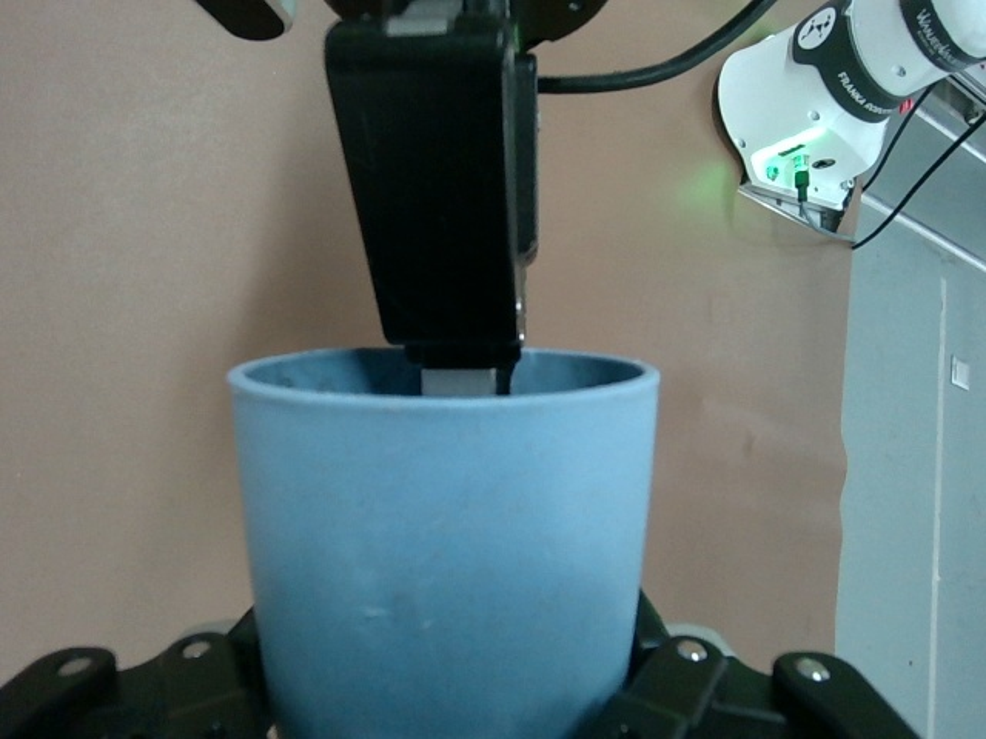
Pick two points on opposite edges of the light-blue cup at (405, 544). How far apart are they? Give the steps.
Real size ≈ 6.3 cm
Edges: (248, 544), (643, 544)
Apparent size = 643 − 248 = 395 px
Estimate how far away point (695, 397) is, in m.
0.596
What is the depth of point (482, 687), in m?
0.084
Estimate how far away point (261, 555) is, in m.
0.090
